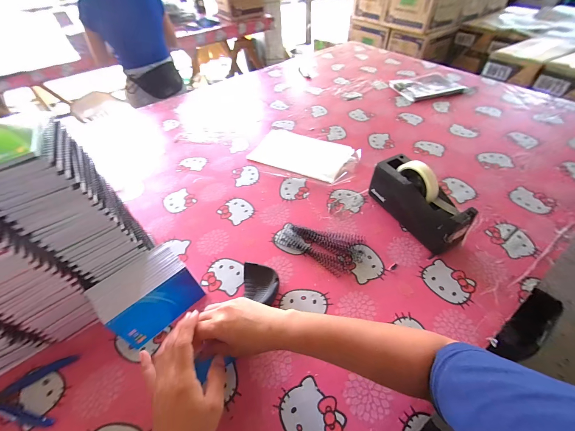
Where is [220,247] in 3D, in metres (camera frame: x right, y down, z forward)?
(-0.141, 0.068, 0.524)

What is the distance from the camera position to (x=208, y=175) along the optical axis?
678 mm

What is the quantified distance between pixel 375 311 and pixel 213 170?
52.9cm

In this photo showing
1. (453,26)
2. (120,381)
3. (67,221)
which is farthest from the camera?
(453,26)

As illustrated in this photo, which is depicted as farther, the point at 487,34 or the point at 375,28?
the point at 375,28

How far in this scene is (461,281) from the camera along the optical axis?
0.448 m

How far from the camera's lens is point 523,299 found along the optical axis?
0.422 m

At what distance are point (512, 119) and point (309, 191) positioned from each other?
75.3cm

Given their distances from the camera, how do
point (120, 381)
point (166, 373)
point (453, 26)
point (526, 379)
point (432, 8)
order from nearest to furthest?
1. point (526, 379)
2. point (166, 373)
3. point (120, 381)
4. point (432, 8)
5. point (453, 26)

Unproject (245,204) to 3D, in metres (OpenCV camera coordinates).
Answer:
(-0.101, -0.026, 0.598)

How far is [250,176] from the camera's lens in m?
0.666

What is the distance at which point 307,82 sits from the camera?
104.7cm

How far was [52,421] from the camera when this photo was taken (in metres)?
0.350

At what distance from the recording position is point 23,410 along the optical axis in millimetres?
357

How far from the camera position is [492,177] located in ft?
2.012

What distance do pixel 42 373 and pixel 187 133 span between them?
0.682 meters

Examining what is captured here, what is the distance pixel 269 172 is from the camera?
674 mm

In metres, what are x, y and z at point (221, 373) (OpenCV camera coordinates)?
(-0.077, 0.185, 0.292)

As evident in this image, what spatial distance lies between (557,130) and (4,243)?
1239 millimetres

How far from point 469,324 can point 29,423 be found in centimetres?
66.4

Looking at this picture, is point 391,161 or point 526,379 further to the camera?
point 391,161

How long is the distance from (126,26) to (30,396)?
1586 mm
